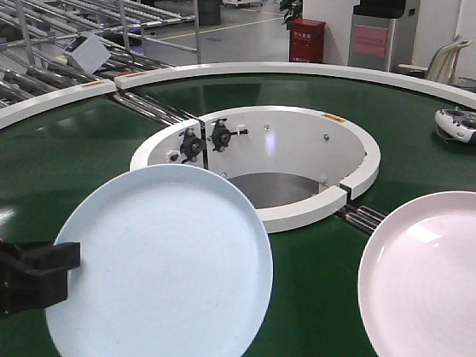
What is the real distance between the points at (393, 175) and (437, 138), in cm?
29.3
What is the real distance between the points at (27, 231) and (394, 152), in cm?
89.7
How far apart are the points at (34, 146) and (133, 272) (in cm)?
100.7
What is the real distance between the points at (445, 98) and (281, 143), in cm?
64.2
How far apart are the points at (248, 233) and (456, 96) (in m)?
1.337
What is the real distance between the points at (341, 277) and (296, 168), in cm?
69.5
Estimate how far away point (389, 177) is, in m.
1.040
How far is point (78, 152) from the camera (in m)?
1.168
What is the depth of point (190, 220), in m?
0.379
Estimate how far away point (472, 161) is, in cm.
112.3
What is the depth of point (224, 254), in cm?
36.8
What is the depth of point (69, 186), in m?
1.000
